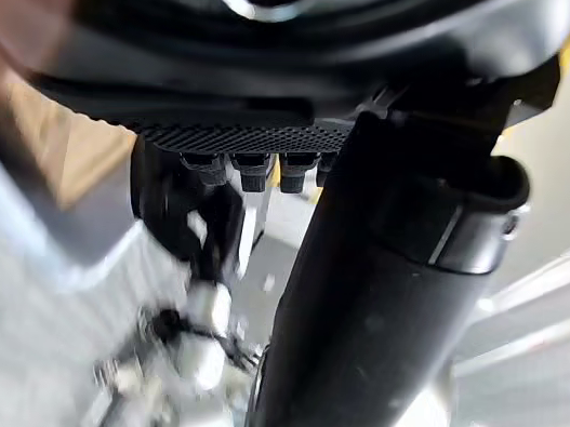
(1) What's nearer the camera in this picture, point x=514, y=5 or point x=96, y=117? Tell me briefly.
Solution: Point x=514, y=5 is nearer.
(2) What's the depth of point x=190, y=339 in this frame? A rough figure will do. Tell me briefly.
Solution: I'd say 0.36 metres.
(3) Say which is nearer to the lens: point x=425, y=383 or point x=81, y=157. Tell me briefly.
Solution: Point x=425, y=383 is in front.
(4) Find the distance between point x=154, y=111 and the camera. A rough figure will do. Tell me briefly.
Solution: Roughly 0.06 metres from the viewpoint.
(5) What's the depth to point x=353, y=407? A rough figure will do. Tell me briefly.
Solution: That's 0.07 metres.
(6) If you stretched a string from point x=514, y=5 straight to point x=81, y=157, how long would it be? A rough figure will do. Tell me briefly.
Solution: 0.50 metres or so.
